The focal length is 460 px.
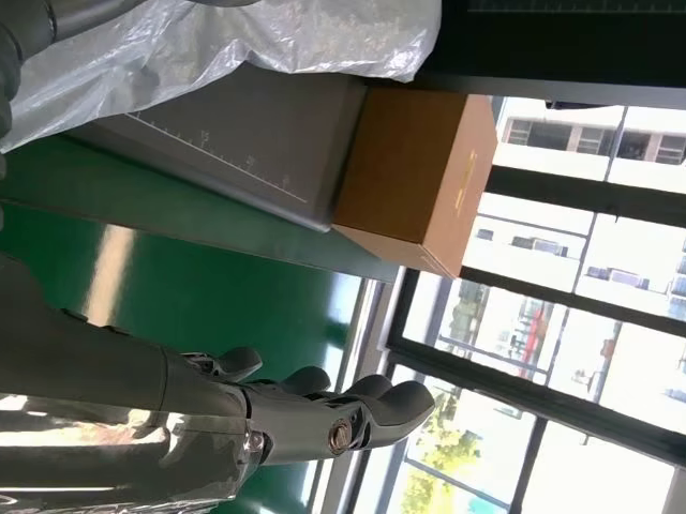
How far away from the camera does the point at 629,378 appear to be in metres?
2.757

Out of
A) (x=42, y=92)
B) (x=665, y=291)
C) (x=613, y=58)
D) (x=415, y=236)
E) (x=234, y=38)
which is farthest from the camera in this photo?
(x=665, y=291)

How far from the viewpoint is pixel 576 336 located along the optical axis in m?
2.920

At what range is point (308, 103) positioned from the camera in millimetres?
359

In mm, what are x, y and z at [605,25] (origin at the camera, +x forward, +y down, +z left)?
(332, -161, -181)

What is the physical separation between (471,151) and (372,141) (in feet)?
0.444

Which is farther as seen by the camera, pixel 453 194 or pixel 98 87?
pixel 453 194

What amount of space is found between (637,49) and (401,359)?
3090 millimetres

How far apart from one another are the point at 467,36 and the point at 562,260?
117.07 inches

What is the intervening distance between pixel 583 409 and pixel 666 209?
1268 mm

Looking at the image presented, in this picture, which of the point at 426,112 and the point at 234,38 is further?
the point at 426,112

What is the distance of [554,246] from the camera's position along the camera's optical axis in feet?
10.078

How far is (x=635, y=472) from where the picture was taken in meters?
2.606

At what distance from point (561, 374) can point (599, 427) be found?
349mm

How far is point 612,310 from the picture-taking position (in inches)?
112.80

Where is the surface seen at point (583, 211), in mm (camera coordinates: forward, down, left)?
(3037, -290, -1526)

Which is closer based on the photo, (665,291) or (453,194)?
(453,194)

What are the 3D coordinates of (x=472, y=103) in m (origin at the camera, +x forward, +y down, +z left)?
(0.472, -0.154, -0.128)

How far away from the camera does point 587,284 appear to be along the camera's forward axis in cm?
295.1

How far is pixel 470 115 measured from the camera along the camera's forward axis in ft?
1.550

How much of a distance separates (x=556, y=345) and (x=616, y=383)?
1.219 ft

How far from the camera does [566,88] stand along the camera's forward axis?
34.8 cm

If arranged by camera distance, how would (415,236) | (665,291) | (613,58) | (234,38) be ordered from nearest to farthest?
(234,38) < (613,58) < (415,236) < (665,291)
